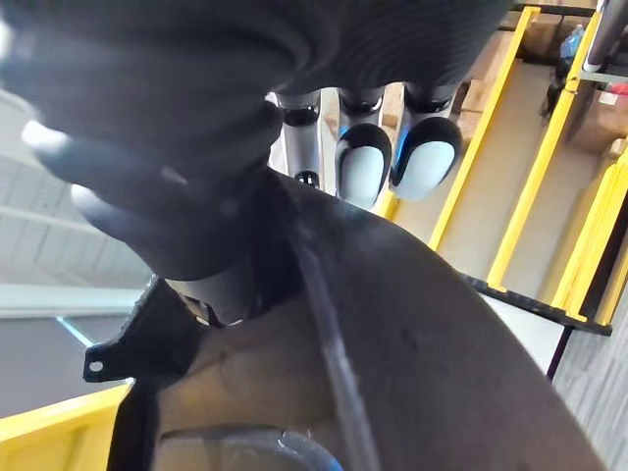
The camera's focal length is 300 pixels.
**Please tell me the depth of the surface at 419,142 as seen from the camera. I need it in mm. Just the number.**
120

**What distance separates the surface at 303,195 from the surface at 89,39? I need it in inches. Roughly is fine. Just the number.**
2

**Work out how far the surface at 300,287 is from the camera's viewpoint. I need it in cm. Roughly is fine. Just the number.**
7

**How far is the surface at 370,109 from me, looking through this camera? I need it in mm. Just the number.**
129

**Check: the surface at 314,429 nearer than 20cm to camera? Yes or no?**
yes

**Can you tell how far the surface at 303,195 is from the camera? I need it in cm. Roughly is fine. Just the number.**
7

